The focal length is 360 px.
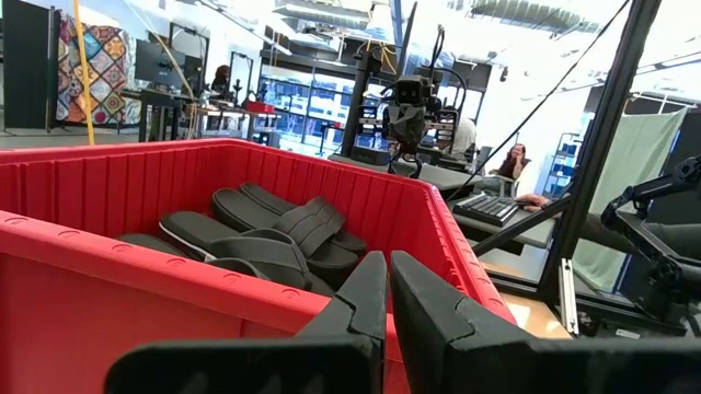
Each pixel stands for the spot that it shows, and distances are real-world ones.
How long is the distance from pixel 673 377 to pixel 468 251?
28.8cm

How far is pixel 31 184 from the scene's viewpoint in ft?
1.089

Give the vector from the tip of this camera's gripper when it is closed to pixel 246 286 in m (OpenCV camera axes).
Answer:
(-0.066, 0.026, 0.077)

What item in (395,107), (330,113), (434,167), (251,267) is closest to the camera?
(251,267)

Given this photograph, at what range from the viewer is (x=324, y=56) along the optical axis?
249.33 inches

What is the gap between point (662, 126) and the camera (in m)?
3.139

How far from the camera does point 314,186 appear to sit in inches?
27.59

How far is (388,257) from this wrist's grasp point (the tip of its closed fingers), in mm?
561

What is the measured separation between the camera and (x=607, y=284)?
357.7 centimetres

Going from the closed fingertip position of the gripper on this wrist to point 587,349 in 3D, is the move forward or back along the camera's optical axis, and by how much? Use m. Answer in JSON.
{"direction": "back", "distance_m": 0.074}

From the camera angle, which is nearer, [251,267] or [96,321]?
[96,321]

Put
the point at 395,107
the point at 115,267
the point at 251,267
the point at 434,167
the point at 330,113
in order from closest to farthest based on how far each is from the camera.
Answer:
the point at 115,267 → the point at 251,267 → the point at 395,107 → the point at 434,167 → the point at 330,113

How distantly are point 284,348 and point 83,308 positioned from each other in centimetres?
23.9

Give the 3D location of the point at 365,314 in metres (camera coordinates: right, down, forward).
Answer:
(0.002, 0.021, 0.066)

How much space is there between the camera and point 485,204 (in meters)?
1.268

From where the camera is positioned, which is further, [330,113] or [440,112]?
[330,113]

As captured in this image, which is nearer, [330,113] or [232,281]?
[232,281]

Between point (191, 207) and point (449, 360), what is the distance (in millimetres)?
626

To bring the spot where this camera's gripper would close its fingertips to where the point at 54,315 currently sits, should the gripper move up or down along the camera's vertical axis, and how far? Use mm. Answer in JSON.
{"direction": "down", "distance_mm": 52}

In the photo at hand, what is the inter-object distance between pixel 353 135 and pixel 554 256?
851 mm

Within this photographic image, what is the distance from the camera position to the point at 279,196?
71.1cm

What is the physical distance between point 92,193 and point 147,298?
0.915 ft

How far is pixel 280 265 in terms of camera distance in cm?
40.3

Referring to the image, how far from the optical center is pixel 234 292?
0.181 metres

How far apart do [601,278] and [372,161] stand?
3.576 metres

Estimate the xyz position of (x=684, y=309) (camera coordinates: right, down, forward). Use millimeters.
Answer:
(682, 223, 724)

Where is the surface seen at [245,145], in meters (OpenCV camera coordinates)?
(-0.218, -0.114, 0.719)
